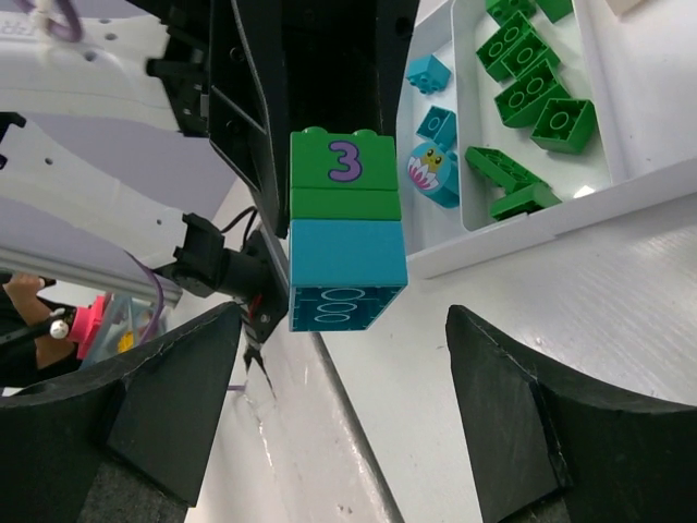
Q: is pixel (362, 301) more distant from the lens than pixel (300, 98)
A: no
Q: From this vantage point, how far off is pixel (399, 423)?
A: 35.8 centimetres
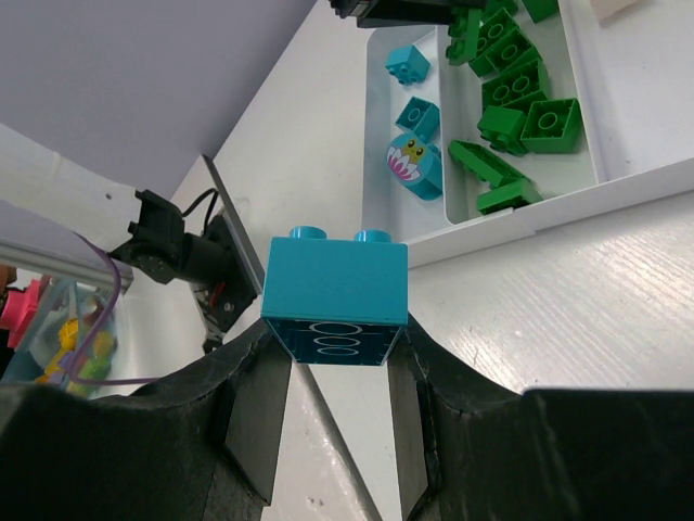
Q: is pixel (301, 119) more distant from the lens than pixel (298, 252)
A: yes
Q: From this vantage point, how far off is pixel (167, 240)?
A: 49.4 centimetres
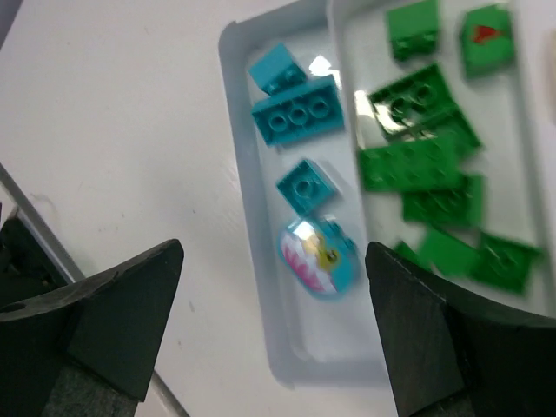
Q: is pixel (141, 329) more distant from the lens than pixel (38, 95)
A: no
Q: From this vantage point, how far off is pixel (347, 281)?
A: 23.4 centimetres
